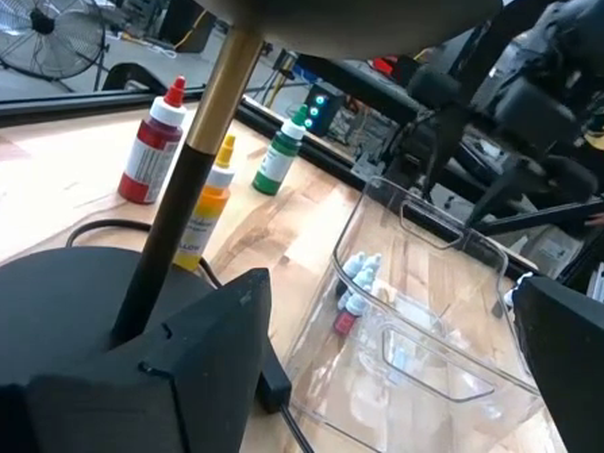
1. tool tip to the bottle at (160, 133), distance please
Answer in cm. A rough figure will do.
35 centimeters
